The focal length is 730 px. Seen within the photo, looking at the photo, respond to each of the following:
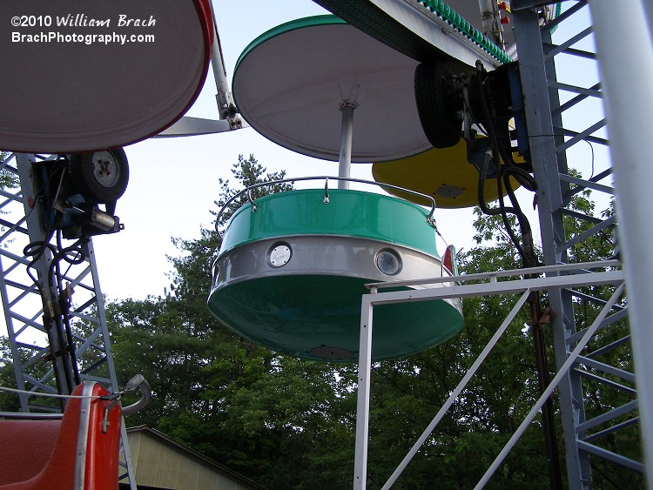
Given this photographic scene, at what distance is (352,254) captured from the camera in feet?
20.4

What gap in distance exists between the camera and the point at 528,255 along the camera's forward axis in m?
5.25

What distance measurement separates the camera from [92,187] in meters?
8.41

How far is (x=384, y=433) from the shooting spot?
17.5 metres

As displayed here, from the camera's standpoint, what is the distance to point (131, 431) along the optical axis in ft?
64.3

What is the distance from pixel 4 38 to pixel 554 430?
4.54m

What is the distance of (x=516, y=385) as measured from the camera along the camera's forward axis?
56.4ft

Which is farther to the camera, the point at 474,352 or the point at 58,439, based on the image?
the point at 474,352

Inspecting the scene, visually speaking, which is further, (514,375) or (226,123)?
(514,375)

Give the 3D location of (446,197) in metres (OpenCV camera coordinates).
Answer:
(1.64, -0.66, 10.03)

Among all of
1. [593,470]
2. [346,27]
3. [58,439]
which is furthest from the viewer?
[593,470]

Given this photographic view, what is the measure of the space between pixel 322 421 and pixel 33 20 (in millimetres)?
18739

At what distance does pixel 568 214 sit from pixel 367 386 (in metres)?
2.32

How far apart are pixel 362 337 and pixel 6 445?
2386 millimetres

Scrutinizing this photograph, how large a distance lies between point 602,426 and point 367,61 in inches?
391

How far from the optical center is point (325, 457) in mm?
19156

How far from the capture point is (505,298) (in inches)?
726

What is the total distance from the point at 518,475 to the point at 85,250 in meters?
11.5

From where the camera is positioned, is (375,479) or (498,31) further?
(375,479)

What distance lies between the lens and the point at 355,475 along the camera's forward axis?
4.47 meters

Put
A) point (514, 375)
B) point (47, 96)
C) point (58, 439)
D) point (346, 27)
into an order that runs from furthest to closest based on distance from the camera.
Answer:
point (514, 375)
point (346, 27)
point (47, 96)
point (58, 439)

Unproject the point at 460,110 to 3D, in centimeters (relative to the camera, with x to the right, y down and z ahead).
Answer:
(114, -114, 623)

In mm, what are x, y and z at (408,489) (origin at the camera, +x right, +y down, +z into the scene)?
(1864, 5544, 16578)
